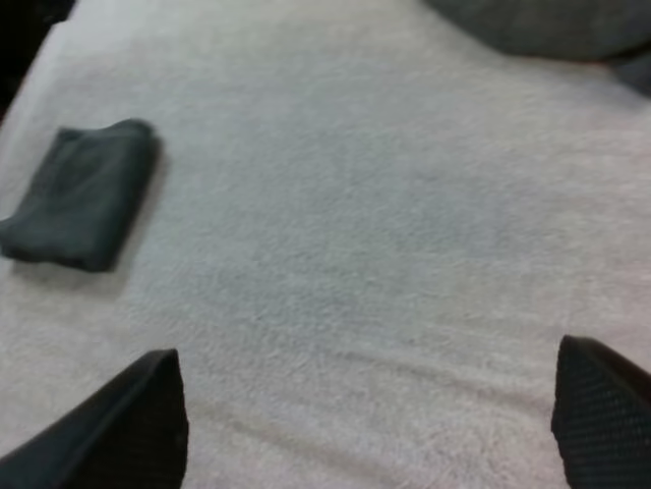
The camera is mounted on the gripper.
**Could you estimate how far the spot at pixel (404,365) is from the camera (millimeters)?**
Approximately 423 mm.

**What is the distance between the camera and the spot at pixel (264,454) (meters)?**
Approximately 0.446 m.

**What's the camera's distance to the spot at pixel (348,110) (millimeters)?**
Approximately 536 mm.

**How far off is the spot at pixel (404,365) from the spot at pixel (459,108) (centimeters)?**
Approximately 20.7 cm.

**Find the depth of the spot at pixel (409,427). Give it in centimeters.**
Approximately 40.5 cm.

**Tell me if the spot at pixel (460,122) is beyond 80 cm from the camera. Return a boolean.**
False

